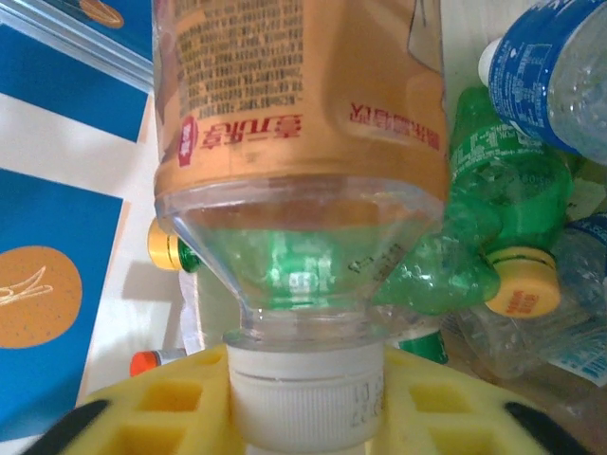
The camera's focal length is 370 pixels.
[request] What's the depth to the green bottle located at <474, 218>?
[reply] About 16.6cm.
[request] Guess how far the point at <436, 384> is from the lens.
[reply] About 7.1cm.
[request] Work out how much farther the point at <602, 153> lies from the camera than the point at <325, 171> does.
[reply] About 7.7cm.
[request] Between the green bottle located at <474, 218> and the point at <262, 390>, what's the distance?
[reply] About 13.6cm.
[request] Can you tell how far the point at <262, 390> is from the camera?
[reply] About 6.4cm.
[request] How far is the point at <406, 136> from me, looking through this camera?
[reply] About 7.3cm.
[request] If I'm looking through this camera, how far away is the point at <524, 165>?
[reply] About 17.1cm.
